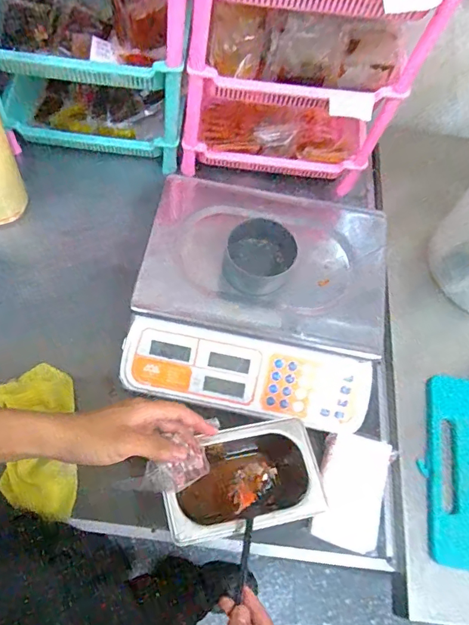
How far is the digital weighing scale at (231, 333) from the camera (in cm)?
62.4
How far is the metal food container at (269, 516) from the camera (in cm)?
53.9
